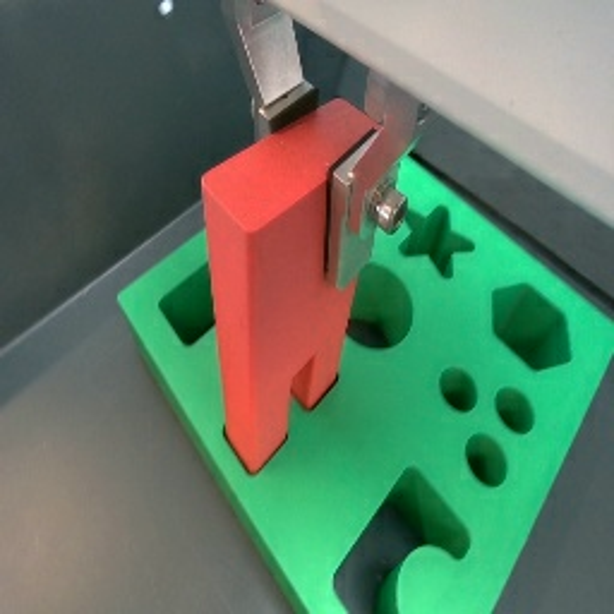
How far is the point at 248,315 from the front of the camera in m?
0.121

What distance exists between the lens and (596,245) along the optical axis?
1.024ft

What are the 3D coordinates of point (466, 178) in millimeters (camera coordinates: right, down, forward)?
(162, -94, 362)

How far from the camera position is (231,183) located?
11.2 centimetres

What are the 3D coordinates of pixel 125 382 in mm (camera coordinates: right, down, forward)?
(-121, 39, 258)

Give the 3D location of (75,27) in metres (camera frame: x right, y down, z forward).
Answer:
(-0.146, -0.136, 0.241)

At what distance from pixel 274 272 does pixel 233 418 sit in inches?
2.93

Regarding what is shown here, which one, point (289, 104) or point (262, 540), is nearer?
point (289, 104)

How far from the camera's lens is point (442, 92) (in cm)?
7.4

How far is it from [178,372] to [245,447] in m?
0.058

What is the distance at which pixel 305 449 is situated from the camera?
0.192 meters

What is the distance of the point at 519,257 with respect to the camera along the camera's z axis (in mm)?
258

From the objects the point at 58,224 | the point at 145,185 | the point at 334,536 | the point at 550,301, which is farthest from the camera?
the point at 145,185

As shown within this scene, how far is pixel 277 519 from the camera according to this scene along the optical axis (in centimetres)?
17.7

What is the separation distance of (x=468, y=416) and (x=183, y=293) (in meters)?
0.181

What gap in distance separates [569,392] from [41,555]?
30.7cm

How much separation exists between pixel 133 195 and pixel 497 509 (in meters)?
0.296

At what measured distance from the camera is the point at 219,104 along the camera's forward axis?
331 mm

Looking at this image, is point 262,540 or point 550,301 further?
point 550,301

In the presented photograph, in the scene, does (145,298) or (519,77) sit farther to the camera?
(145,298)

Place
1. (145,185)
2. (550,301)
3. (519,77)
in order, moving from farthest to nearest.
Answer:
(145,185)
(550,301)
(519,77)

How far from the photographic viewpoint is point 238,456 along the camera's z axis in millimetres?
189

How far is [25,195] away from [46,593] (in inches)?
7.25
